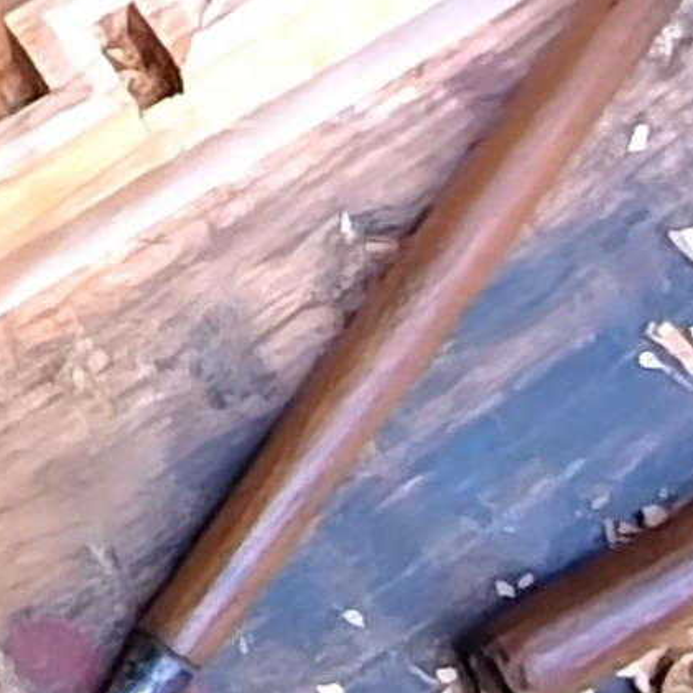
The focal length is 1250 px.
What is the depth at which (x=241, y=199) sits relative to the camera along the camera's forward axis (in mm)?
237

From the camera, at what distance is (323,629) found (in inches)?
8.57

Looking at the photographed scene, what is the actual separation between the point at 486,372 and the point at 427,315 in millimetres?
20

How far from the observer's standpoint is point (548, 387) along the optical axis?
237 mm

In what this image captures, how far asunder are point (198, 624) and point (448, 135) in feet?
0.349

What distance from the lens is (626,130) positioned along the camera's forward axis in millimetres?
252

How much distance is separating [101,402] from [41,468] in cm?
1.6

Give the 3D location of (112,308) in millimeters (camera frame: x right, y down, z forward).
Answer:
(-43, -7, 227)

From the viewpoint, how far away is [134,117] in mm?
210

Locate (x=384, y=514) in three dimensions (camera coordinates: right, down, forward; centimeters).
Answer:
(0.6, 3.0, 22.4)

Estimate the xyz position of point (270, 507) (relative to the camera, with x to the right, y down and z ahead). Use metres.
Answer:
(-0.013, 0.027, 0.209)

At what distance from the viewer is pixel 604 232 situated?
246mm

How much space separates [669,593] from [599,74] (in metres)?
0.097

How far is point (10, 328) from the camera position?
0.730 ft

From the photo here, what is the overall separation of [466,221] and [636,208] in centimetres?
4.1

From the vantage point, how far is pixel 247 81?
0.711 ft

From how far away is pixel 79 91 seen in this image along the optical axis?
0.676 ft

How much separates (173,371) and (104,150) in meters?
0.042
